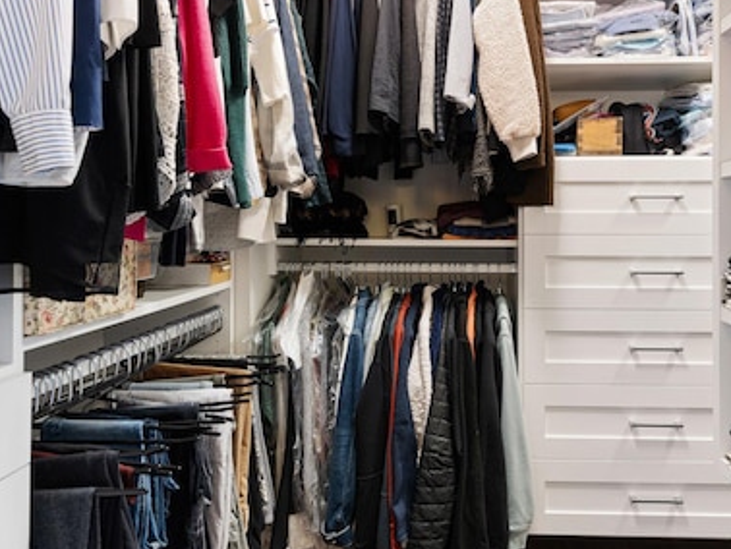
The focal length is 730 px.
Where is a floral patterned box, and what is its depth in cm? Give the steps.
Location: (89, 308)
Edge pixels: (26, 329), (136, 277)
Span in the image = √((136 − 26)² + (329 − 277)²) = 122 px
Physical span ≈ 22.4 cm
Depth = focal length × physical span / span in the image = 730 × 22.4 / 122 = 134.0 cm
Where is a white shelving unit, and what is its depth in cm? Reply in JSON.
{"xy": [623, 261], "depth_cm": 208.2}
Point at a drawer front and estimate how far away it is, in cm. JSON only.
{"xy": [643, 501], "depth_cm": 206.6}
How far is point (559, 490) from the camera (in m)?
2.08
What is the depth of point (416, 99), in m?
2.05
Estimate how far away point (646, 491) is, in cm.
206.8
